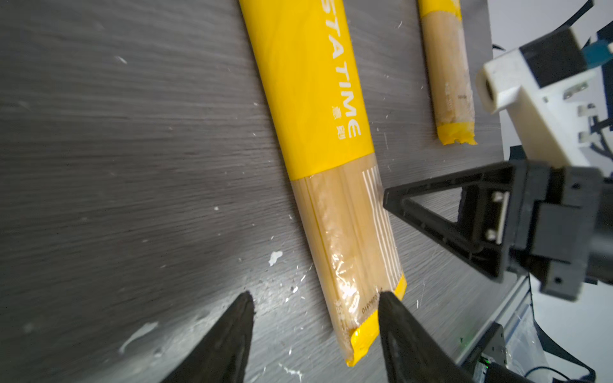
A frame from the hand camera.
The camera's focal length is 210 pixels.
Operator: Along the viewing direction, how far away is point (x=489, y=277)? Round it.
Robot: about 0.12m
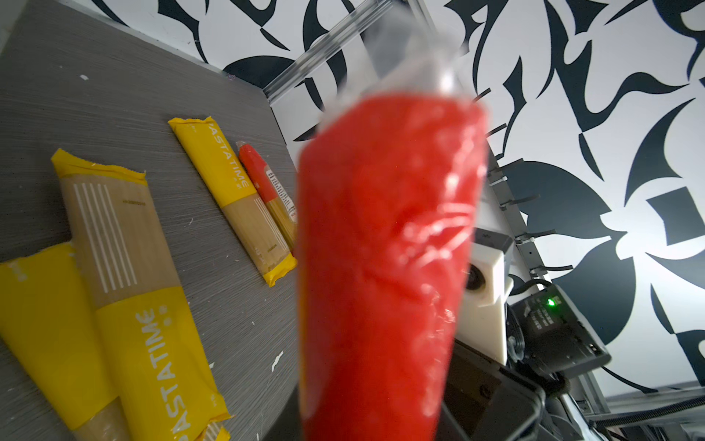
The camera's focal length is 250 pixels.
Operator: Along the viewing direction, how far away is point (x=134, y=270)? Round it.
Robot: about 0.25m
